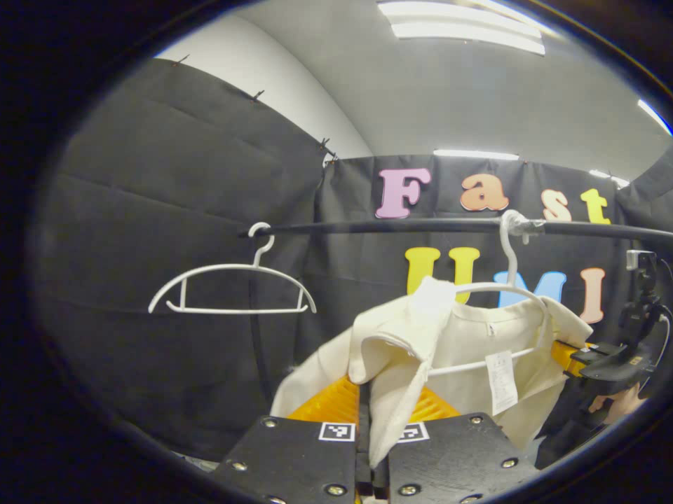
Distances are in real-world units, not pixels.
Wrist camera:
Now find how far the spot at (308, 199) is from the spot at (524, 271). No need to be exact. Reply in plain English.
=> They're about 1.28 m apart.
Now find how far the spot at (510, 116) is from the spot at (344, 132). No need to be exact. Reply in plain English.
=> They're about 1.76 m apart.
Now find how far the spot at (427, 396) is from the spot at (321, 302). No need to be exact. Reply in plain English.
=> They're about 1.01 m apart.
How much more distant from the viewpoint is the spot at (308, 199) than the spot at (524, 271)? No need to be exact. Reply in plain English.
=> 0.63 m.
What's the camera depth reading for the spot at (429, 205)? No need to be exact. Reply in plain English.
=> That's 1.06 m.
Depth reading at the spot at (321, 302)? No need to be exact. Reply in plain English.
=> 1.07 m from the camera.
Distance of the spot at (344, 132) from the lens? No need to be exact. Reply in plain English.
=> About 2.03 m from the camera.
